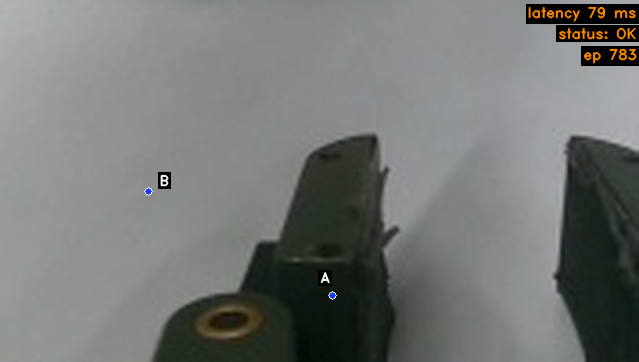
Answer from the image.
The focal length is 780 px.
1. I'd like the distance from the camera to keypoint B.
13cm.
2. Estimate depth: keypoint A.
8cm.
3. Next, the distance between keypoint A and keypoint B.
6cm.
